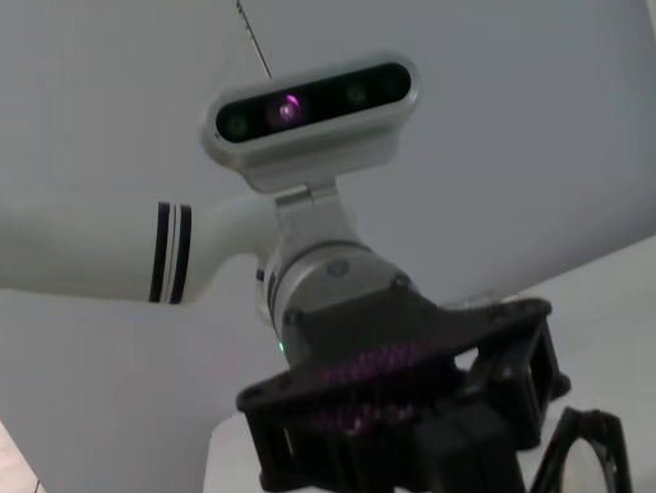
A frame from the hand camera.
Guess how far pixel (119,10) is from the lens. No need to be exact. 0.69 m.
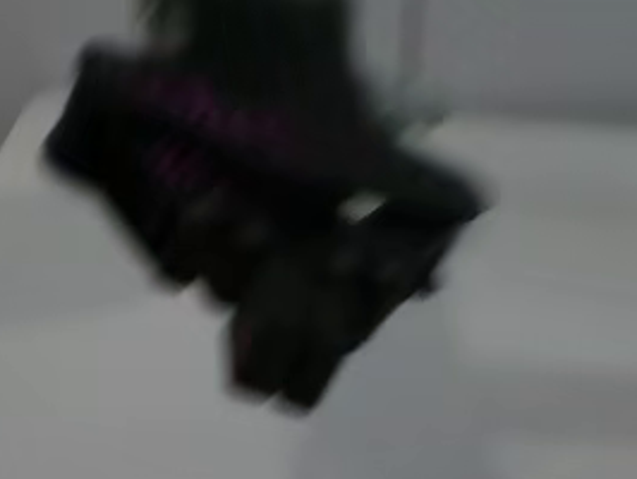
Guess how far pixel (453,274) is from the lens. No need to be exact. 0.63 m.
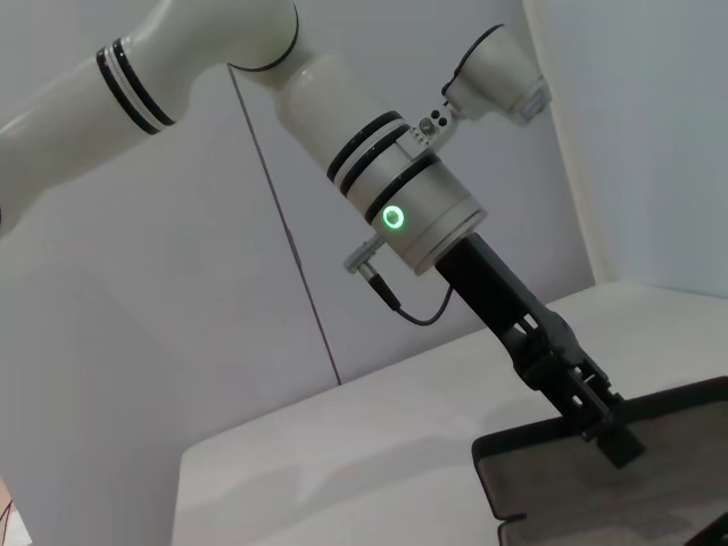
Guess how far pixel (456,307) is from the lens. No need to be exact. 0.89 m.
